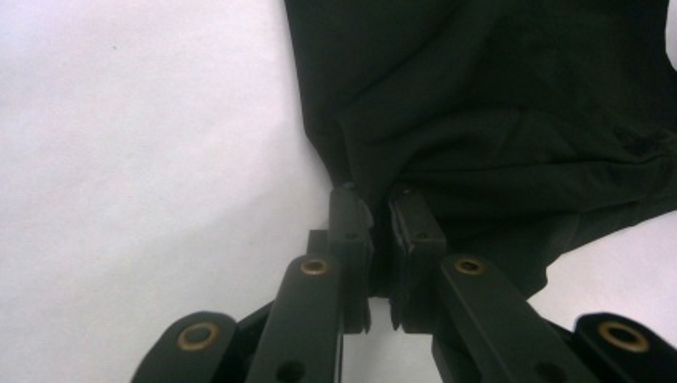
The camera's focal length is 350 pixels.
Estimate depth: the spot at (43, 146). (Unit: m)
0.097m

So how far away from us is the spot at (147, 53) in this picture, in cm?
11.7cm

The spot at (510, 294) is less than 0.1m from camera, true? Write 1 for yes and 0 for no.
1

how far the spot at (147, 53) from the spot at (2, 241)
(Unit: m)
0.069m

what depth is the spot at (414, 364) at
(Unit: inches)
4.4in

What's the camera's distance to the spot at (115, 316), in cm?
8.9cm

